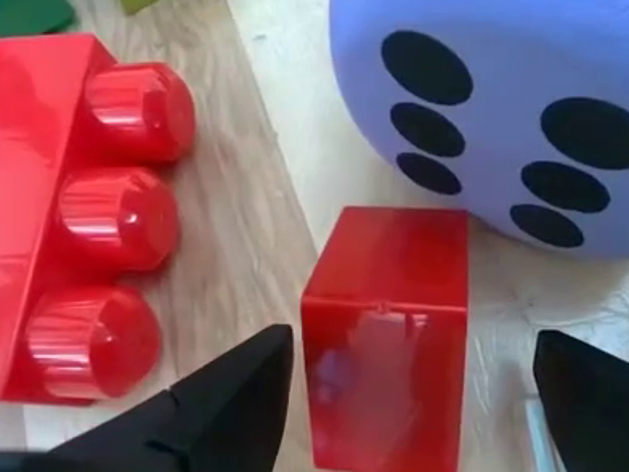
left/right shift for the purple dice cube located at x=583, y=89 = 20 millimetres to the right
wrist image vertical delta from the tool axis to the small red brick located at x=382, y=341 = 7 millimetres up
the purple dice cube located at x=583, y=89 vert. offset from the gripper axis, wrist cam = 53 millimetres up
